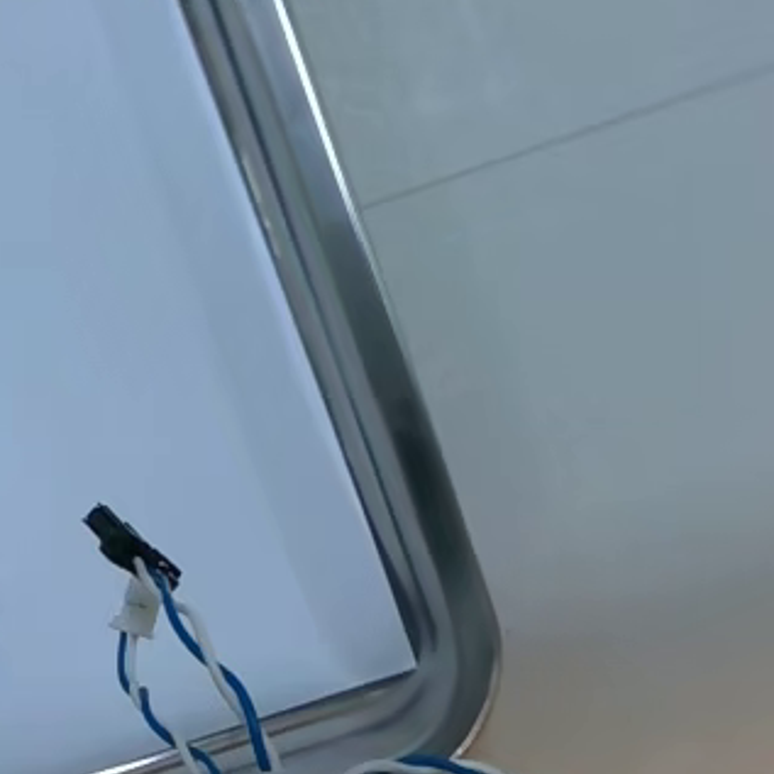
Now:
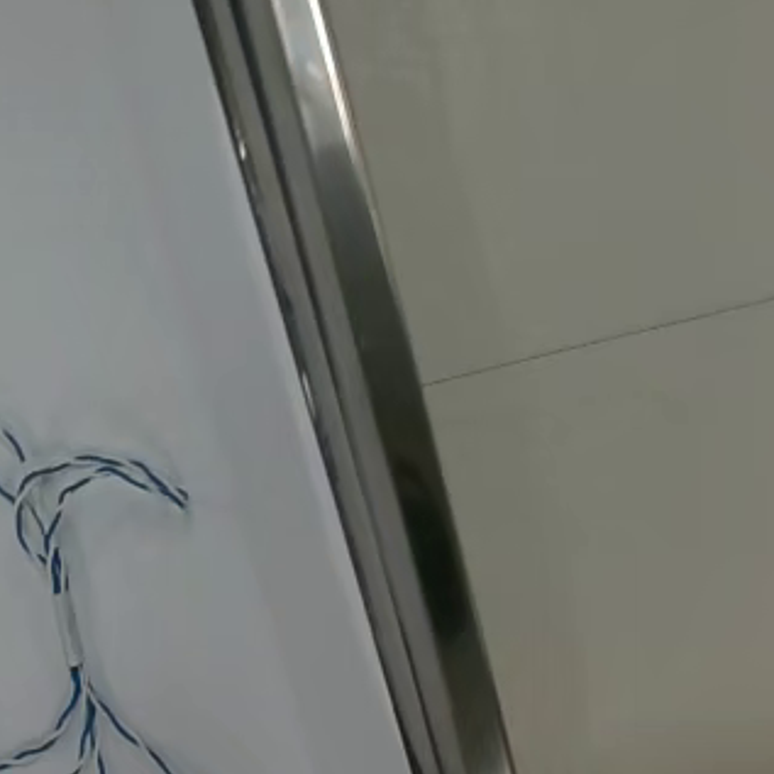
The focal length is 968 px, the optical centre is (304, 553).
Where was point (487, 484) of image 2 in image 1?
[431, 292]
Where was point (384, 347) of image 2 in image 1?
[311, 144]
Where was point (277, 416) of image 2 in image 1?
[236, 243]
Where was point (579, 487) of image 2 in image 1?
[518, 288]
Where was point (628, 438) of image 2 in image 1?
[560, 239]
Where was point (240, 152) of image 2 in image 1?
[188, 14]
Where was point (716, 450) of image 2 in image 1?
[645, 244]
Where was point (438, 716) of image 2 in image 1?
[395, 493]
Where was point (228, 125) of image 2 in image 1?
out of view
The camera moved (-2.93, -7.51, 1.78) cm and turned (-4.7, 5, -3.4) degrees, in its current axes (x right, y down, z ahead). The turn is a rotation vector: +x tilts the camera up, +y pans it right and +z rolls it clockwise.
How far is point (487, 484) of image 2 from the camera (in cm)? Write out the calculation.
Same point in image 1: (431, 292)
Lens distortion: small
Corrected for the turn = (431, 292) rotated by (4.7, -5, 3.4) degrees = (366, 213)
Parallax in y = 213 − 484 = -271 px
Pixels from centre = 213 − 553 = -340 px
Depth = (focal length × move down − pixels from centre × move ahead) / parallax = (968 × (-7.51) − (-340) × 1.78) / (-271) = (-7269.68 − (-605.2)) / (-271) = -6664.48 / (-271) = 24.6 cm
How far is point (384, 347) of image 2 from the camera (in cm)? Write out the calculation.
Same point in image 1: (311, 144)
Lens distortion: small
Corrected for the turn = (311, 144) rotated by (4.7, -5, 3.4) degrees = (253, 44)
Parallax in y = 44 − 347 = -303 px
Pixels from centre = 44 − 553 = -509 px
Depth = (focal length × move down − pixels from centre × move ahead) / parallax = (968 × (-7.51) − (-509) × 1.78) / (-303) = (-7269.68 − (-906.02)) / (-303) = -6363.66 / (-303) = 21.0 cm
